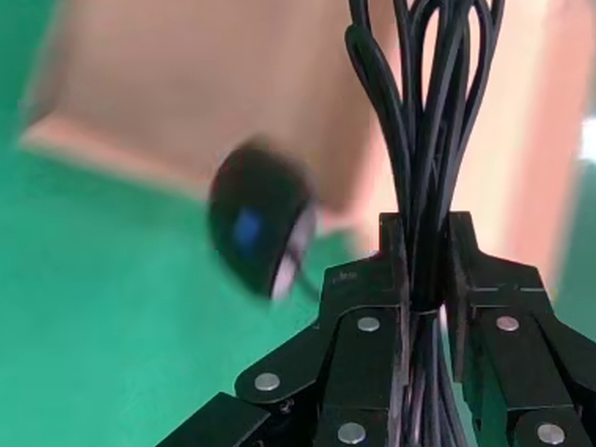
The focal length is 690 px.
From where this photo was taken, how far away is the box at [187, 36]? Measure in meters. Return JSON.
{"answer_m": 0.369}
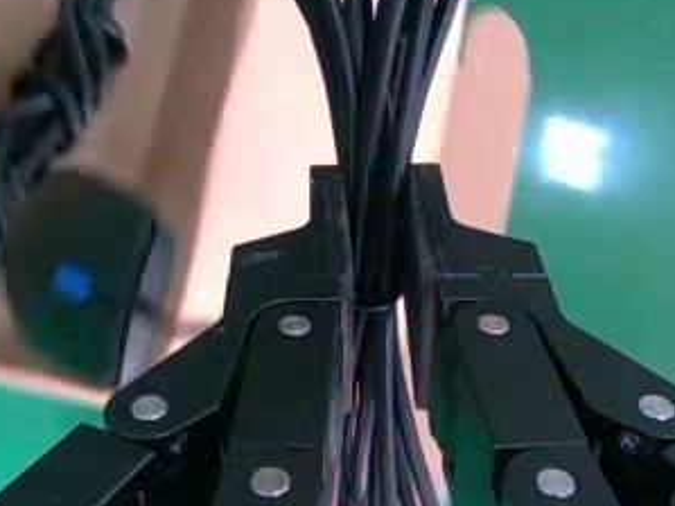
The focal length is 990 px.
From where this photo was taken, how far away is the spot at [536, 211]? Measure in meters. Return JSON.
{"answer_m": 0.527}
